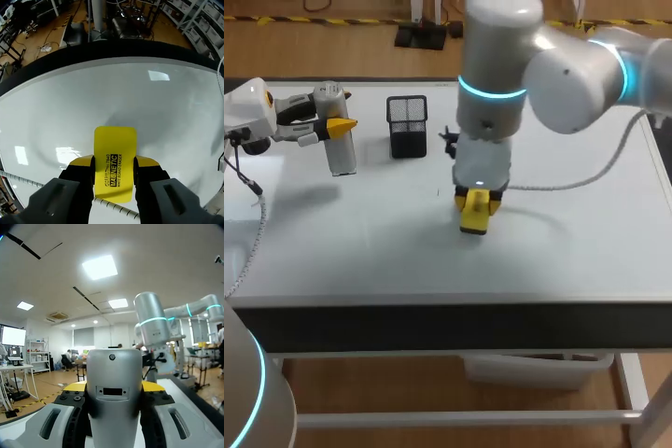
The probe located at (114, 382) or the spot at (68, 382), which one's closer? Use a full sentence. Comparing the spot at (68, 382) with the probe located at (114, 382), the nearer to the camera is the probe located at (114, 382).
In this picture, how far from the camera is the spot at (139, 287), in meters? Use a full sentence. The distance between the lens and the spot at (139, 287) is 2.46 meters.
The probe located at (114, 382) is how far from the spot at (126, 280), in meters? Use a full sentence. Measured point to point, the spot at (126, 280) and the probe located at (114, 382) are 2.57 meters apart.
Can you tell if the spot at (132, 415) is more than 0.2 meters away from the camera? Reply YES or NO. NO.
